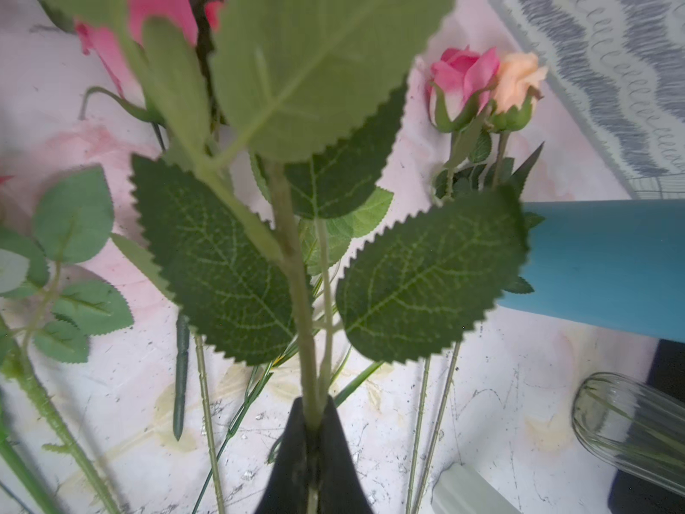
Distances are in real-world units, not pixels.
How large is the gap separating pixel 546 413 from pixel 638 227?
273 mm

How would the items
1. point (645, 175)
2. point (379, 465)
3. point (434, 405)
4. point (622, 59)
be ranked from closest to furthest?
1. point (379, 465)
2. point (434, 405)
3. point (622, 59)
4. point (645, 175)

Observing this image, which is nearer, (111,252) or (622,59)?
(111,252)

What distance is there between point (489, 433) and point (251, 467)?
26.3cm

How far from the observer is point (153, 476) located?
18.6 cm

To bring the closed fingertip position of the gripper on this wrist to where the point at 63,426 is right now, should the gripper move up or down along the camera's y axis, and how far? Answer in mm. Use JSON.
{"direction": "down", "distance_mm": 42}

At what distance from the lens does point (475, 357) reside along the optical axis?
32.0 centimetres

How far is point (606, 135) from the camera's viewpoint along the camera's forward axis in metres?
0.407

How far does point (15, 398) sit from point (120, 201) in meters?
0.120

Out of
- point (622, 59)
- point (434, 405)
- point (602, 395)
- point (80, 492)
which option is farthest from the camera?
point (602, 395)

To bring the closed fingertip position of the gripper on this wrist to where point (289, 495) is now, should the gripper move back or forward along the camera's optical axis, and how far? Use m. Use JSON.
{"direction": "back", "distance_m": 0.036}

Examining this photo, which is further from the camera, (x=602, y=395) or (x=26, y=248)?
(x=602, y=395)

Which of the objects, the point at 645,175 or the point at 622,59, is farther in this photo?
the point at 645,175

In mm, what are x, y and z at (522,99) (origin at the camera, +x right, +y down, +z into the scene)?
(147, -122, 251)

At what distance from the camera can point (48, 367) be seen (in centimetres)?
15.3

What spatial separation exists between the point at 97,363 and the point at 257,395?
0.104 m

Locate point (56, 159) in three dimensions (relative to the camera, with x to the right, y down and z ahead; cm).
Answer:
(-16.3, -5.2, 14.6)

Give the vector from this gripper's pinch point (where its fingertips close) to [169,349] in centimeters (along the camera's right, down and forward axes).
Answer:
(-10.6, 1.0, 8.7)

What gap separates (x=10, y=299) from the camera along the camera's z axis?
0.438 feet

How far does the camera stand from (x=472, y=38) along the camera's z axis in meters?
0.281

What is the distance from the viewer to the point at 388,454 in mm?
278

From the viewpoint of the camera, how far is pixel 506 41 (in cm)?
30.3

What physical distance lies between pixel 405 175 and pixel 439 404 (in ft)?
0.697

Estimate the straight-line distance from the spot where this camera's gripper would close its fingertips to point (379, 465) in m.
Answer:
0.225

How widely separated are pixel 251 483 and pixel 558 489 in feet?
1.368

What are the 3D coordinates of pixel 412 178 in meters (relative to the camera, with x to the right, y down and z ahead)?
(0.060, -0.065, 0.262)

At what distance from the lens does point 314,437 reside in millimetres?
79
